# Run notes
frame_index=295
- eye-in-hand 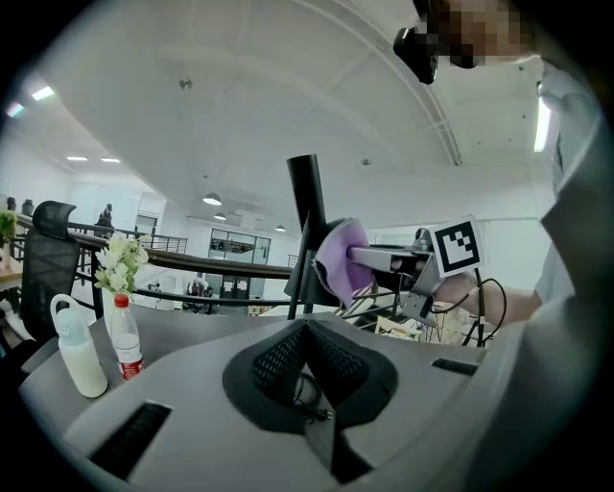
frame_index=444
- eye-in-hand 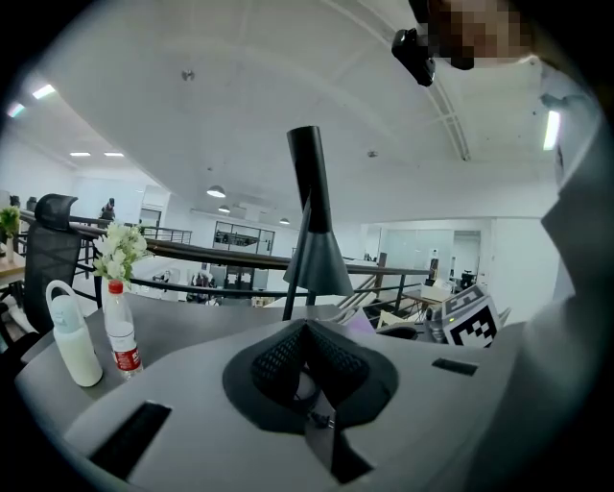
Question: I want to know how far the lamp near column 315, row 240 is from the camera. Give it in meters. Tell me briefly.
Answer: 0.22 m.

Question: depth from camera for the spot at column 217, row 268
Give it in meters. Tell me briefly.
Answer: Depth: 6.42 m.

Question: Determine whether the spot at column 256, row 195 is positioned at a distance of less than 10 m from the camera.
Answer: yes

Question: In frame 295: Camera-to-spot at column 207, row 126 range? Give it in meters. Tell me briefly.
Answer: 2.09 m.

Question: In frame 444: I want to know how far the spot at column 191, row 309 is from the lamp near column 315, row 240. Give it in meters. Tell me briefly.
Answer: I'd say 0.68 m.

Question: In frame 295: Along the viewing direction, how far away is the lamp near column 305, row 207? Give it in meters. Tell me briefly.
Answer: It's 0.21 m away.

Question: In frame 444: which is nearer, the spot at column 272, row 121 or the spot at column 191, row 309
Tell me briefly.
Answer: Looks like the spot at column 191, row 309.

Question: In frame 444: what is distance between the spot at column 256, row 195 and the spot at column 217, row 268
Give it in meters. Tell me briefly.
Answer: Estimated: 4.05 m.

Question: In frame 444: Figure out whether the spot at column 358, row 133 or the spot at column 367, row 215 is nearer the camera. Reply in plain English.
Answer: The spot at column 358, row 133, by the look of it.

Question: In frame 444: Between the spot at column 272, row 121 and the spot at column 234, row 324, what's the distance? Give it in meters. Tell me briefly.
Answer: roughly 3.39 m

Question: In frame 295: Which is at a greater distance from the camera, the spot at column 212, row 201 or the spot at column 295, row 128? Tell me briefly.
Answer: Probably the spot at column 212, row 201.

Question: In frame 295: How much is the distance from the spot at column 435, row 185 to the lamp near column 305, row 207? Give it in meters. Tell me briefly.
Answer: It's about 3.77 m.

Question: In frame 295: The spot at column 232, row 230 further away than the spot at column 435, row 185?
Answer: yes

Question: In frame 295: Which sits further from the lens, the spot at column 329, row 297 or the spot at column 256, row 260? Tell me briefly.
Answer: That would be the spot at column 256, row 260.

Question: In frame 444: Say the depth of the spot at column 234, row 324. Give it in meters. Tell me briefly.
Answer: Its depth is about 0.51 m.

